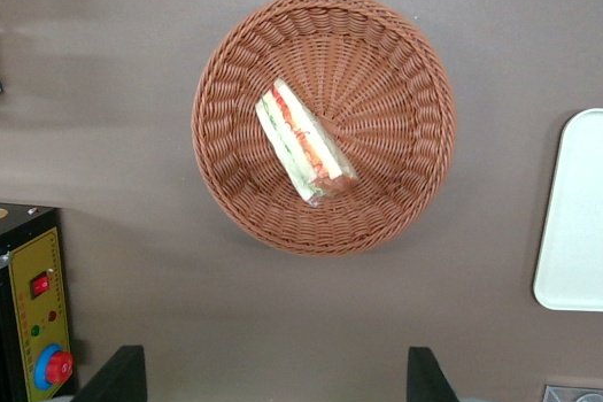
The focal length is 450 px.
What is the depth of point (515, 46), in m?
0.512
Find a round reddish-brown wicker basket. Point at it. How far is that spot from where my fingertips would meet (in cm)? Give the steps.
Where the fingertips would meet: at (280, 353), depth ≈ 16.3 cm
Round reddish-brown wicker basket: at (402, 67), depth ≈ 50.4 cm
Forward = object depth - fingertip depth = 50.4 - 16.3 = 34.1 cm
Right of the fingertips ≈ 11.3 cm
Down from the fingertips ≈ -21.5 cm
Straight-line distance = sqrt(forward^2 + right^2 + down^2) = sqrt(34.1^2 + 11.3^2 + (-21.5)^2) = 41.9 cm
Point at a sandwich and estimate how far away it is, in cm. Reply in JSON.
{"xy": [304, 148], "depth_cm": 45.6}
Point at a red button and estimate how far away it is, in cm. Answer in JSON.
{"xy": [40, 285], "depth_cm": 56.8}
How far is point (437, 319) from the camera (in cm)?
61.9
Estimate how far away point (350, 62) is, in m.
0.511
